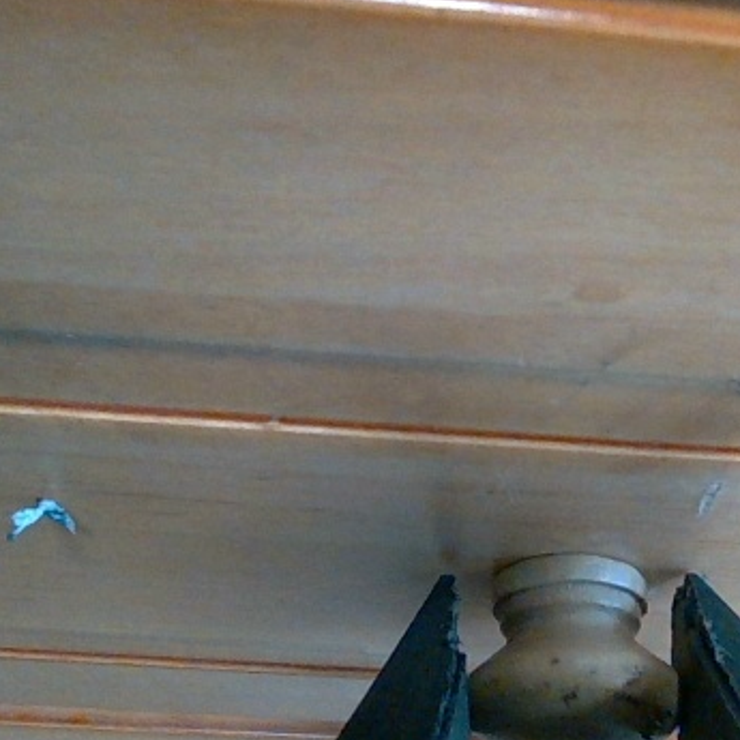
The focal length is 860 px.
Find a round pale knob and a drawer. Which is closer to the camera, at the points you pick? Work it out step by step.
Round pale knob: at (573, 666), depth ≈ 8.5 cm
Drawer: at (222, 312), depth ≈ 6.3 cm
Compare the depths: 6.3 < 8.5
Closer to the camera: drawer
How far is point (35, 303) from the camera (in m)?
0.06
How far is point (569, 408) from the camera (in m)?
0.07
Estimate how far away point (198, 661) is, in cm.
12.7
